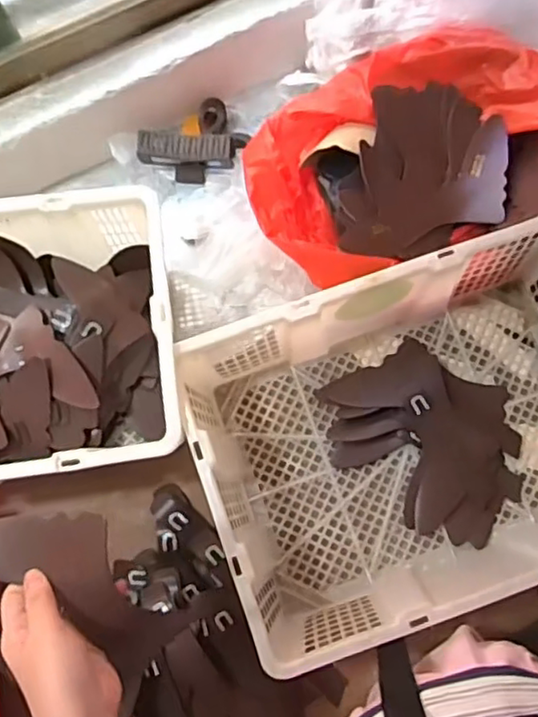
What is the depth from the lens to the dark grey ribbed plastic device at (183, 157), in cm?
83.3
